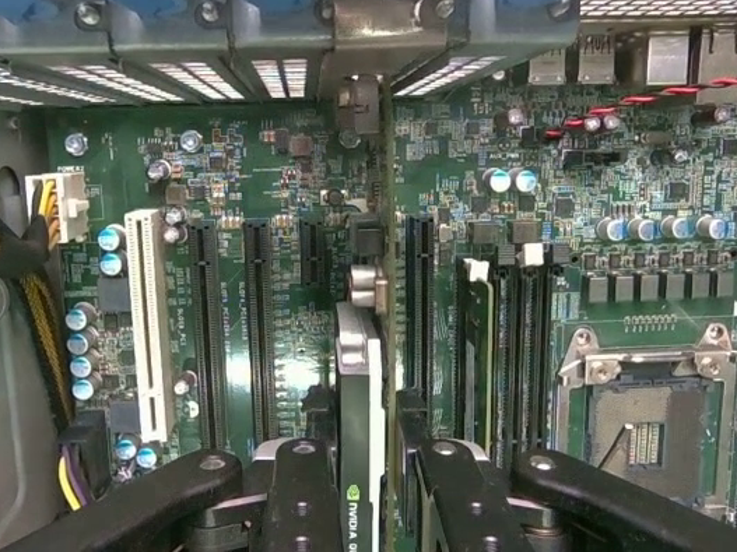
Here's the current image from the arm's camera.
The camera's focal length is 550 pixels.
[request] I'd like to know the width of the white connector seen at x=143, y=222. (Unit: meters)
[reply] That'd be about 0.012 m.
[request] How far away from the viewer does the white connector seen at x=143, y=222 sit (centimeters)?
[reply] I'd say 19.3 cm.
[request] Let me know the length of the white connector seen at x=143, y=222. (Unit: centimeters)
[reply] Looks like 8.6 cm.
